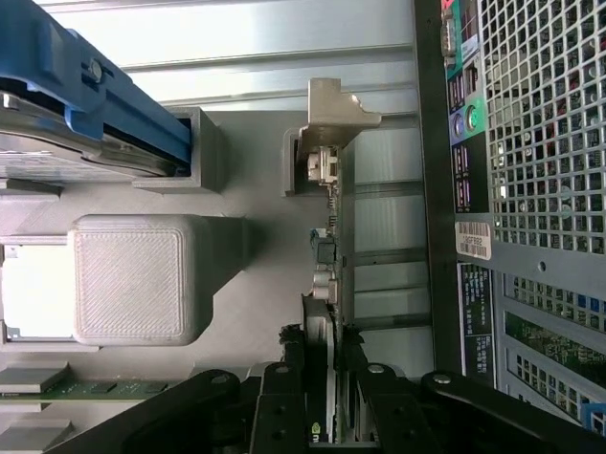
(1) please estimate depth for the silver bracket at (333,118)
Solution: 11.6 centimetres
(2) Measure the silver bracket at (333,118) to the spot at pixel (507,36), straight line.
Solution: 8.6 centimetres
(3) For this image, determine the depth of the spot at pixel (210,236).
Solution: 9.1 centimetres
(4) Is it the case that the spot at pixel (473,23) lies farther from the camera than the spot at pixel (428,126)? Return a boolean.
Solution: false
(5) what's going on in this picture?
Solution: a black gripper is holding a thin card with a metal bracket over a grey work surface, with a computer case on the right and some other parts in holders on the left.
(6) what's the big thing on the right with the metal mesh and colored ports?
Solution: a computer case
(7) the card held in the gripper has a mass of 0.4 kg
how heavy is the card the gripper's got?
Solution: it's 0.4 kg.
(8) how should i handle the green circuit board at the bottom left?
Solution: hold it gently by the edges
